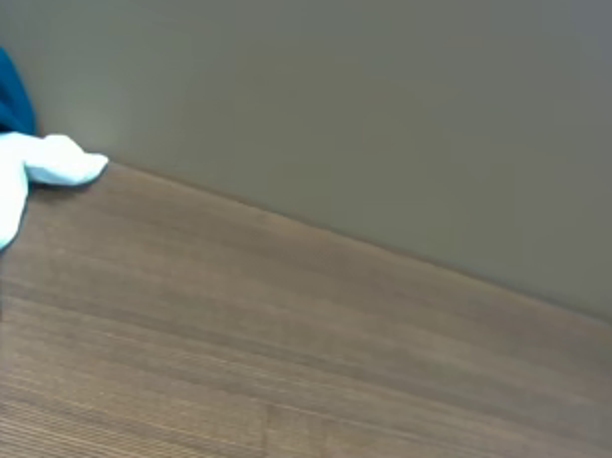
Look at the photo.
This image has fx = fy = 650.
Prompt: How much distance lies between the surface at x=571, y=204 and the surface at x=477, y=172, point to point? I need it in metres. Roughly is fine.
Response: 0.10 metres

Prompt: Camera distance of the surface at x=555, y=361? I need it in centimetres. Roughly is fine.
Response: 59 centimetres

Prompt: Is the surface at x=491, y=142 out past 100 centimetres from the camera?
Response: no

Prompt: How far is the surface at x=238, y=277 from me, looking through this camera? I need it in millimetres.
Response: 497 millimetres

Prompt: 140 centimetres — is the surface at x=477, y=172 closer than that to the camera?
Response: yes

